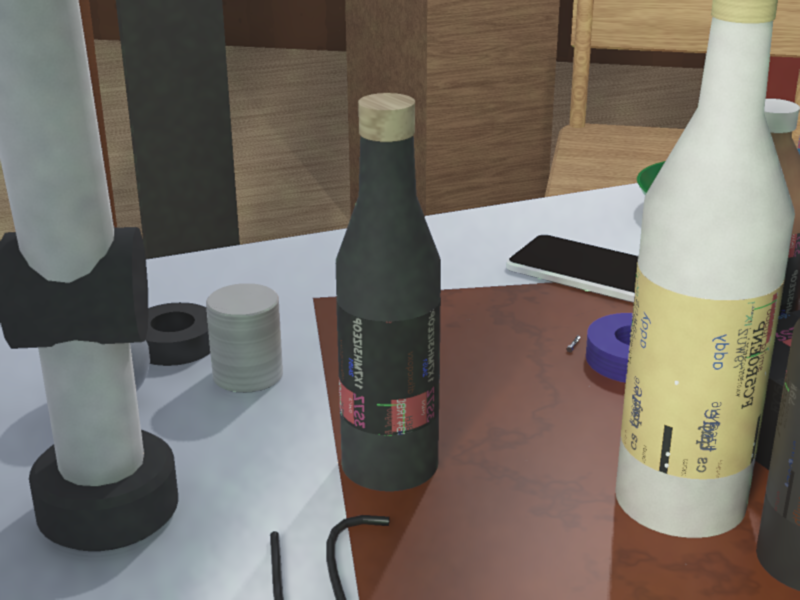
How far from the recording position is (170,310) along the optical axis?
0.861m

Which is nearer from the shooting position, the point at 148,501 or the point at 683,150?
the point at 683,150

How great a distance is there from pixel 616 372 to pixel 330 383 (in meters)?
0.198

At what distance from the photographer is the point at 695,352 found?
0.600m

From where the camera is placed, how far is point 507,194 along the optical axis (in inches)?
94.90

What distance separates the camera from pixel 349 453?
694mm

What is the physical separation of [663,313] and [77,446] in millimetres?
321

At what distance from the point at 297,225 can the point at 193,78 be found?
0.983 m

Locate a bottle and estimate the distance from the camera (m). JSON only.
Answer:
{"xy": [707, 295], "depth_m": 0.585}

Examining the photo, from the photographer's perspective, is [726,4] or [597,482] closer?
[726,4]

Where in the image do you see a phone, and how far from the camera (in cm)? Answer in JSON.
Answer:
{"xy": [577, 266], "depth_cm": 95.1}

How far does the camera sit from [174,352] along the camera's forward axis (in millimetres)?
822

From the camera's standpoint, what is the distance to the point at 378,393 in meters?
0.661

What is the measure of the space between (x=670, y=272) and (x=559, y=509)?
0.547 feet

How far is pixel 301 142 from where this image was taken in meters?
3.387

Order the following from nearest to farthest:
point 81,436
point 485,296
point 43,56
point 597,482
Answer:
1. point 43,56
2. point 81,436
3. point 597,482
4. point 485,296

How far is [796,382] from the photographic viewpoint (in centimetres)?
57.5

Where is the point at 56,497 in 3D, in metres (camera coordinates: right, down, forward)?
(-0.187, 0.108, 0.632)

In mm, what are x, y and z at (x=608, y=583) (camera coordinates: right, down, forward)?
(111, 151, 618)
